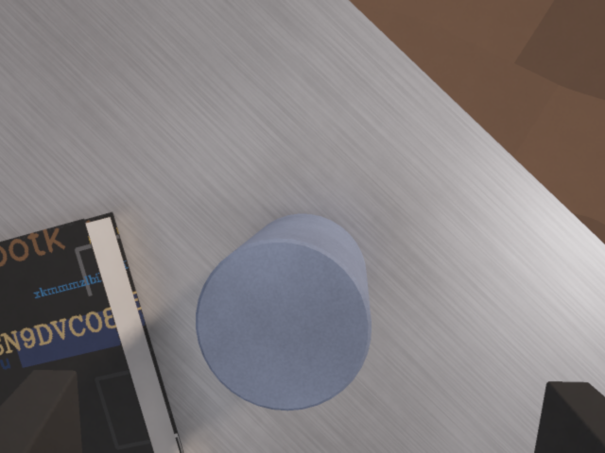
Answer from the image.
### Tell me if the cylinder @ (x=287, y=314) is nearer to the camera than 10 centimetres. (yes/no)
No

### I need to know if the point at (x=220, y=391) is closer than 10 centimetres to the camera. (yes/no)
No

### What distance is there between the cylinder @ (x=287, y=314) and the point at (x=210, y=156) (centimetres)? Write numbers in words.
Ten centimetres

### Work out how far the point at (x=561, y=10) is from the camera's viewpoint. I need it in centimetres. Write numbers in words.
Twenty-three centimetres

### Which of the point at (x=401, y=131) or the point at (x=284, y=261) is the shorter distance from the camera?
The point at (x=284, y=261)

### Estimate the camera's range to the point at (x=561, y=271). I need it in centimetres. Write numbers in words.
Twenty-four centimetres

